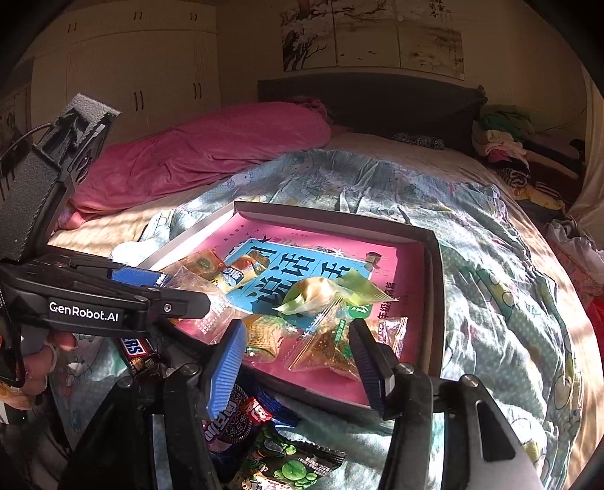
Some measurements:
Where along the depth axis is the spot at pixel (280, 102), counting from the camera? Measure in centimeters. 82.0 centimeters
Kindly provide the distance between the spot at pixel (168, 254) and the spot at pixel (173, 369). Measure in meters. 0.162 meters
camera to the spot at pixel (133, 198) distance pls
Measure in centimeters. 52.1 centimeters
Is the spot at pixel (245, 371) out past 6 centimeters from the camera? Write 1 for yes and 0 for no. 1
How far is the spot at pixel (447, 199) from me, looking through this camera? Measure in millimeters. 442 millimeters
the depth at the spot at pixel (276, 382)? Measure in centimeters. 12.2 centimeters
